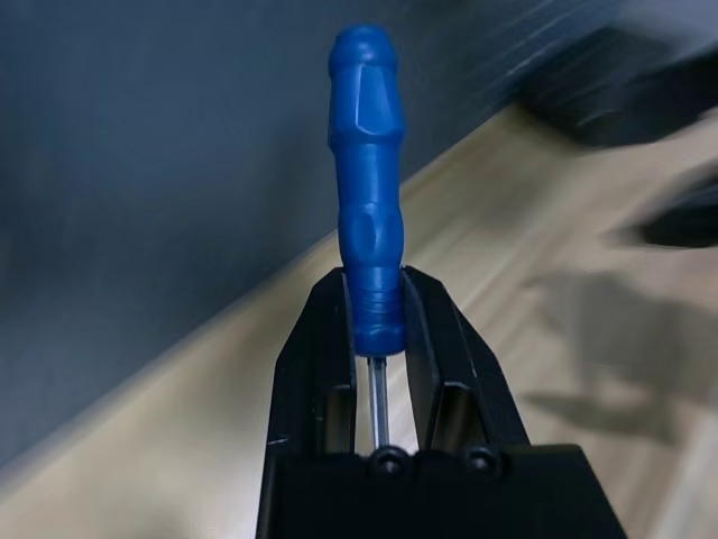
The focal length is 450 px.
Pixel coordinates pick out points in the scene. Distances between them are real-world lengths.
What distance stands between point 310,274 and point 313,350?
183mm

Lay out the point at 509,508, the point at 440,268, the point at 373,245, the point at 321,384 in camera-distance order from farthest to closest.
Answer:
the point at 440,268, the point at 373,245, the point at 321,384, the point at 509,508

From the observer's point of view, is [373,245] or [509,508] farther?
[373,245]

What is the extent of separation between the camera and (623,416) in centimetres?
23.8

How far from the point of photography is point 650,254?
310 millimetres

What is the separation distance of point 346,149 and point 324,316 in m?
0.05

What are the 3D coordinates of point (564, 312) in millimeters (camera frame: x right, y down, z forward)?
(130, 26, 280)

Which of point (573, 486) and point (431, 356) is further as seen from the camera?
point (431, 356)

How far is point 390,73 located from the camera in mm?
127

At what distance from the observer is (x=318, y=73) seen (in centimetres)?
20.3

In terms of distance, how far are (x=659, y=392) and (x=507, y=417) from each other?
22.3 centimetres

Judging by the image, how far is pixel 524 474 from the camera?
2.40 inches

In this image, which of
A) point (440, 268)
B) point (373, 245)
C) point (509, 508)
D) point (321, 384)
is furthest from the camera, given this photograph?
point (440, 268)

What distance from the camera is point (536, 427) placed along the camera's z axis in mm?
230

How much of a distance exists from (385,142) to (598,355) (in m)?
0.21

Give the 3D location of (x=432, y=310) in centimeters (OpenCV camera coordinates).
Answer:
(1.8, 0.9, 10.7)

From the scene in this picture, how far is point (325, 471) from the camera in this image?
6.2cm

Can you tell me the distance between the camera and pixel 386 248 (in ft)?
0.40

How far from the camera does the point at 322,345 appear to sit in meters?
0.10

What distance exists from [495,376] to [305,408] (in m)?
0.04

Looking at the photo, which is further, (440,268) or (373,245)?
(440,268)

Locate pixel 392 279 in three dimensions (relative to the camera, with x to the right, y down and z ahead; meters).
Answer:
(0.009, 0.002, 0.122)
